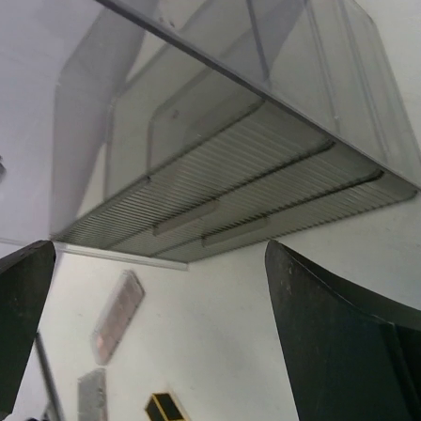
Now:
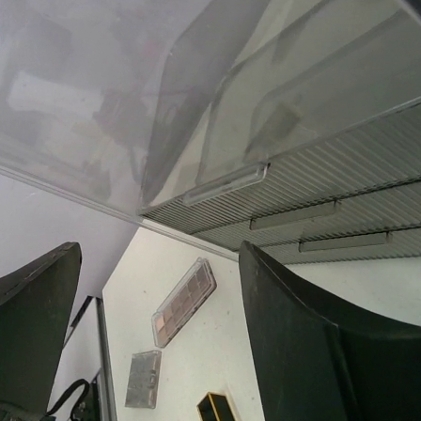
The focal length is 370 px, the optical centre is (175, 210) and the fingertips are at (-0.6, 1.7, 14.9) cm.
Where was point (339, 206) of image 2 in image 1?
[219, 203]
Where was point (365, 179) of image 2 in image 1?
[234, 176]
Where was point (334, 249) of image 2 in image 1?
[229, 239]
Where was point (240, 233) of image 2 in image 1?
[149, 240]
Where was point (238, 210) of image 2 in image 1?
[140, 220]
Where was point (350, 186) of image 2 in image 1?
[222, 185]
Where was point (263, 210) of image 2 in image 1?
[160, 216]
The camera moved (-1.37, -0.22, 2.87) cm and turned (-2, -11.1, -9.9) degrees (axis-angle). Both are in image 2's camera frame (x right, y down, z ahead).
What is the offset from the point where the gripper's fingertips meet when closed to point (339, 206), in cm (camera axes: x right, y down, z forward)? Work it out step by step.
In image 1: (219, 203)
Lens distortion: small
Corrected for the turn = (219, 203) rotated by (2, 11.1, 9.9) degrees = (296, 204)
Disparity in x = 296 - 339 = -43 px
Pixels from centre = 296 - 175 = 121 px
Depth = (focal length * move right - pixels from centre * move ahead) / disparity = (370 * (-1.37) - 121 * 2.87) / (-43) = (-506.9 - 347.27) / (-43) = -854.17 / (-43) = 19.9 cm
Right of the camera = (x - centre x) * depth / focal length = (339 - 175) * 19.9 / 370 = 8.8 cm
Down from the camera = (y - centre y) * depth / focal length = (206 - 210) * 19.9 / 370 = -0.2 cm
Offset = (right, down, depth) - fingertips = (8.8, -0.2, 19.9) - (-0.6, 1.7, 14.9) = (9.4, -1.9, 5.0) cm
If I closed now, would that point be between the fingertips? no
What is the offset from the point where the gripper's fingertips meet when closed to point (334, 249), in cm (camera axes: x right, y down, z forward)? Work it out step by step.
In image 1: (229, 239)
Lens distortion: small
Corrected for the turn = (229, 239) rotated by (2, 11.1, 9.9) degrees = (300, 243)
Disparity in x = 300 - 334 = -34 px
Pixels from centre = 300 - 175 = 125 px
Depth = (focal length * move right - pixels from centre * move ahead) / disparity = (370 * (-1.37) - 125 * 2.87) / (-34) = (-506.9 - 358.75) / (-34) = -865.65 / (-34) = 25.5 cm
Right of the camera = (x - centre x) * depth / focal length = (334 - 175) * 25.5 / 370 = 11.0 cm
Down from the camera = (y - centre y) * depth / focal length = (249 - 210) * 25.5 / 370 = 2.7 cm
Offset = (right, down, depth) - fingertips = (11.0, 2.7, 25.5) - (-0.6, 1.7, 14.9) = (11.6, 1.0, 10.6) cm
If I closed now, would that point be between the fingertips? no
